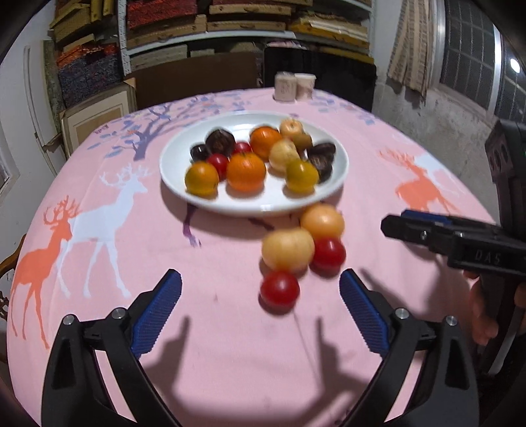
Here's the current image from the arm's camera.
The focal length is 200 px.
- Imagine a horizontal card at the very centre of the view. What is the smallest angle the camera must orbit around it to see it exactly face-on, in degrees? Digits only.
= 43
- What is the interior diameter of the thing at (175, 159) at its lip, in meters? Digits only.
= 0.245
